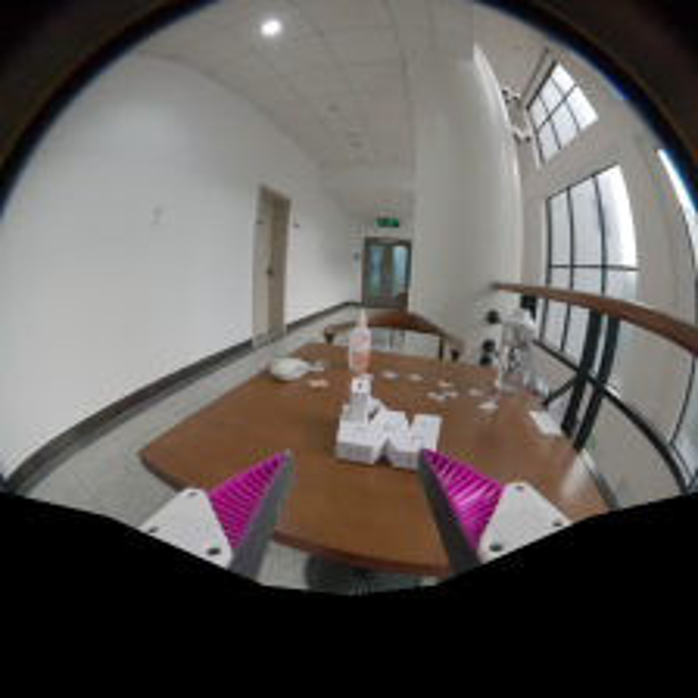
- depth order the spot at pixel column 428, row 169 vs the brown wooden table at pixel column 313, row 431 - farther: The spot at pixel column 428, row 169.
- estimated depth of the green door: 7.49 m.
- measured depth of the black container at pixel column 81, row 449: No black container in this image.
